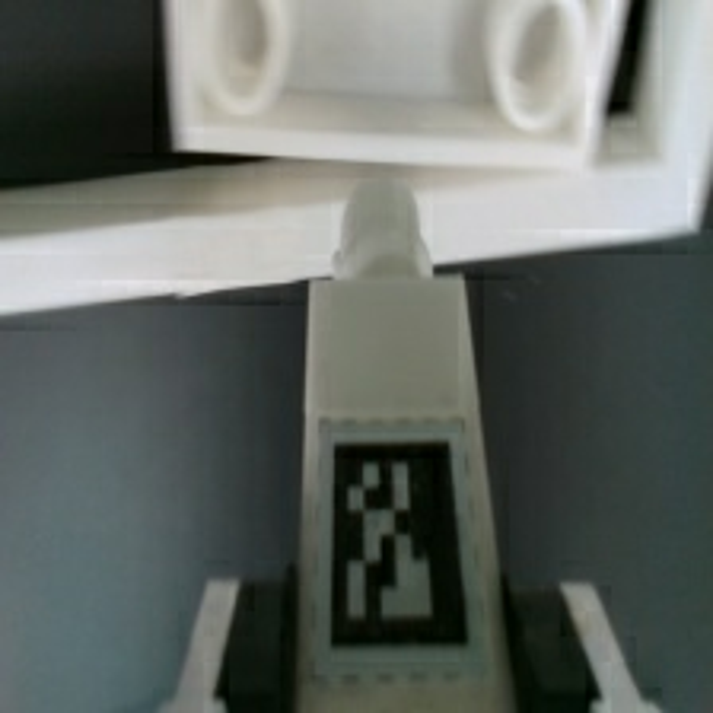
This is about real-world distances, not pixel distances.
Input: Report the point-to-point distance between the spot at [377, 84] and the spot at [221, 211]. A rough figure will do.
Output: 75 millimetres
Input: Please report the distance between the lens and the spot at [84, 259]. A rough figure will do.
Output: 228 millimetres
Input: Work out how far the spot at [198, 437] is from the spot at [619, 542]. A rough figure will do.
Output: 254 millimetres
Input: Determine whether the spot at [221, 211] is located at a distance greater than 90 millimetres from the camera. True or false?
Output: True
Input: distance the spot at [176, 405] and the spot at [84, 259]
A rough figure will do.
Output: 70 millimetres
Input: Find the distance between the spot at [176, 405] and the camera. A rough figure will do.
Output: 280 millimetres
Input: Estimate the camera's range to the spot at [377, 84]. A rough figure will do.
Output: 221 millimetres
Input: In this picture, how far from the camera is the spot at [198, 437]? A rough figure will do.
Output: 287 millimetres
